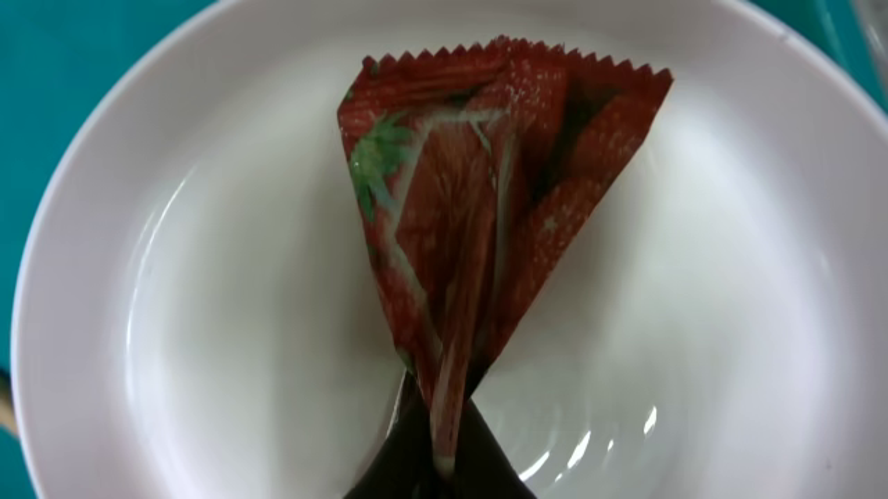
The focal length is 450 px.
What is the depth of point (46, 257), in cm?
9.4
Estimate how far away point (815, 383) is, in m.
0.088
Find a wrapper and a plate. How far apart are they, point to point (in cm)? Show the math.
Wrapper: pixel (494, 130), depth ≈ 8.0 cm
Plate: pixel (683, 386), depth ≈ 9.6 cm
Gap across the image ≈ 6.6 cm
Depth gap = 9.6 - 8.0 = 1.6 cm
Distance = sqrt(gap across the image^2 + depth gap^2) = sqrt(6.6^2 + 1.6^2) = 6.8 cm
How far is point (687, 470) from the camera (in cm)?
10.0
